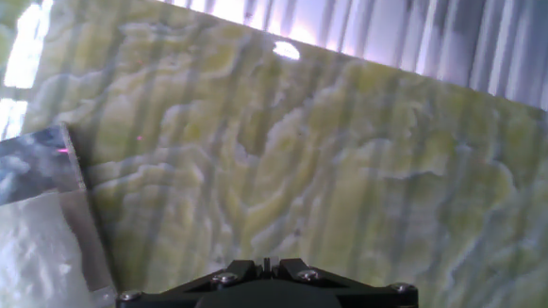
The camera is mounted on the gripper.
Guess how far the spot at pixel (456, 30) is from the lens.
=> 420 mm
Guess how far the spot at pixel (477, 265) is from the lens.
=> 414 mm
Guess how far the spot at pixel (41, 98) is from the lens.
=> 426 mm
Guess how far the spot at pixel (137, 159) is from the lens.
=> 422 mm
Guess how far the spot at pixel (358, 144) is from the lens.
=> 419 mm
